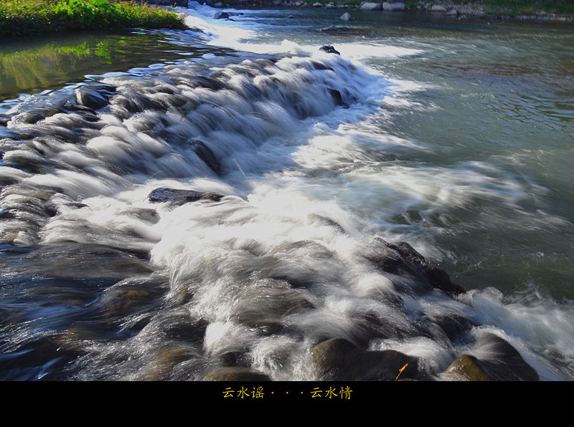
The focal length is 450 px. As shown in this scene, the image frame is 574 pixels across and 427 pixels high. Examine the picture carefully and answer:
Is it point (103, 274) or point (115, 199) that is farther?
point (115, 199)

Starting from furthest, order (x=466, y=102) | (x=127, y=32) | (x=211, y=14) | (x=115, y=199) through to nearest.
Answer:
(x=211, y=14) > (x=127, y=32) > (x=466, y=102) > (x=115, y=199)

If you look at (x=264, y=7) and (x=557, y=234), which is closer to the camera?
(x=557, y=234)

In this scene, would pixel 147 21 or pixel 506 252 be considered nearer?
pixel 506 252

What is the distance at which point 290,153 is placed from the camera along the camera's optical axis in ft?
25.3

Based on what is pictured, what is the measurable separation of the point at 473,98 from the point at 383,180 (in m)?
6.00

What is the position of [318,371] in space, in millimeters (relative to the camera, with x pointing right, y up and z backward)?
(185, -939, -2643)

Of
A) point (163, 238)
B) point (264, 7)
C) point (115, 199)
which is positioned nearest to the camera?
point (163, 238)

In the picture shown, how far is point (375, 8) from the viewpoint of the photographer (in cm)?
3650

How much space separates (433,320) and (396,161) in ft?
14.5

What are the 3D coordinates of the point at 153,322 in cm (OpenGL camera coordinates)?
(-92, -75, -307)

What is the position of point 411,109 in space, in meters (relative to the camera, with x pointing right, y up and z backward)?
(2.88, 2.40, -10.32)

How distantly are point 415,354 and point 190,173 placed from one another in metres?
4.31

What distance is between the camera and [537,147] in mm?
7926

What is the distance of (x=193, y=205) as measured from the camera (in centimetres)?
486

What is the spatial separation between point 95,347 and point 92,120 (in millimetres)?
4713

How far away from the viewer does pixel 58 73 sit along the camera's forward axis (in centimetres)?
899

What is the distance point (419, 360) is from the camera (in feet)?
9.09

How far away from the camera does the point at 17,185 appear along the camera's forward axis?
4.66 meters

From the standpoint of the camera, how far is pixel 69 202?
15.1 ft

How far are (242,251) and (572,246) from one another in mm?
3653

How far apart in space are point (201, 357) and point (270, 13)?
1269 inches

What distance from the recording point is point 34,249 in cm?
368
